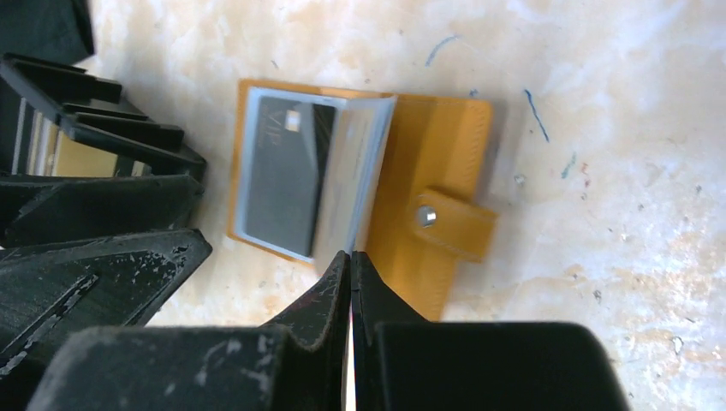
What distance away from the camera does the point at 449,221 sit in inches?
6.60

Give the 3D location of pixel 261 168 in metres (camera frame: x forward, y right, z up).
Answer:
(0.225, -0.062, 0.024)

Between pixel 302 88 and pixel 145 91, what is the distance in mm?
163

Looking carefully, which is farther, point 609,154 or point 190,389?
point 609,154

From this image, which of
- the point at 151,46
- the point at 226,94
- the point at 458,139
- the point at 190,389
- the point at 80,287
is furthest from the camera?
the point at 151,46

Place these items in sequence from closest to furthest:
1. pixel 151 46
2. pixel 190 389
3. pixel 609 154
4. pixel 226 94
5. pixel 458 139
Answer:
pixel 190 389 → pixel 609 154 → pixel 458 139 → pixel 226 94 → pixel 151 46

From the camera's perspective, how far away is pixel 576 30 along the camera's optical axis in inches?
5.82

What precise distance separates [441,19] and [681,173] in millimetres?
118

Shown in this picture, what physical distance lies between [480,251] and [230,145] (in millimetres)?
177

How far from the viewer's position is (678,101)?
13.4 cm

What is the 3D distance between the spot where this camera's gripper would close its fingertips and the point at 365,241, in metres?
0.045

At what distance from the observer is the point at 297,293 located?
0.232 meters

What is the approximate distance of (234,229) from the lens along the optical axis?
0.246 m

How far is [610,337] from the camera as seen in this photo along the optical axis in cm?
15.0

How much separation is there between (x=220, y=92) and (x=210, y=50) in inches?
1.22

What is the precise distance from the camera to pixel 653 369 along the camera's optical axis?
14.3 centimetres

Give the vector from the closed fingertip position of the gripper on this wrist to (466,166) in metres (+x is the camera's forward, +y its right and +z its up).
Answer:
(0.019, 0.051, 0.039)

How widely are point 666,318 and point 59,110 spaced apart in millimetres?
311

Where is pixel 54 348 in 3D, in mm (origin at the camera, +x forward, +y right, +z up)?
(121, -102, -46)

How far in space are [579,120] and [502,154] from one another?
3.2 cm

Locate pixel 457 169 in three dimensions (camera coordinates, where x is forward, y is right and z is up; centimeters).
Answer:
(17.0, 4.3, 1.8)

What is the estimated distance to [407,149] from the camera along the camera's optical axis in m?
0.182

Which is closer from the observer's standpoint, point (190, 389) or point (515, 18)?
point (190, 389)

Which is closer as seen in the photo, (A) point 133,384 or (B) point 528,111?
(A) point 133,384

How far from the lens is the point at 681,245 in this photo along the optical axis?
0.136 meters

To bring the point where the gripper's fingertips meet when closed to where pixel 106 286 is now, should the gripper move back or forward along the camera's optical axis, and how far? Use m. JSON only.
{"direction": "back", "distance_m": 0.025}

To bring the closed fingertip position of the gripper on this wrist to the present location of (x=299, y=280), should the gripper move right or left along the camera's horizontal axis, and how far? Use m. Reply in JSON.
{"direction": "left", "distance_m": 0.036}
